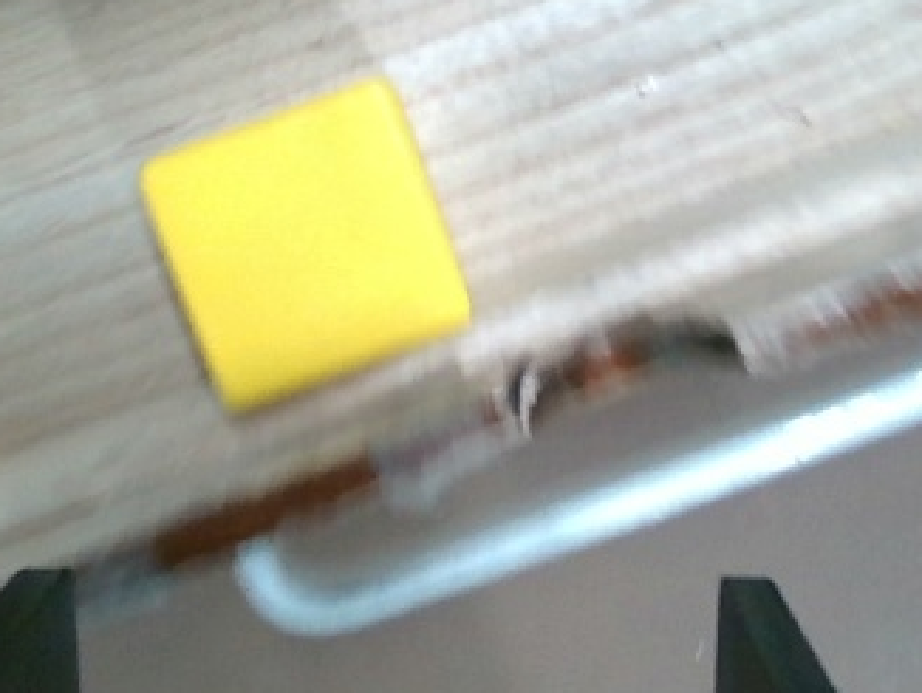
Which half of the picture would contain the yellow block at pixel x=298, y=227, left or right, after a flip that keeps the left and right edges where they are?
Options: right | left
left
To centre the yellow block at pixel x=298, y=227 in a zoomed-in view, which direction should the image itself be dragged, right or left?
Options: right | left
right
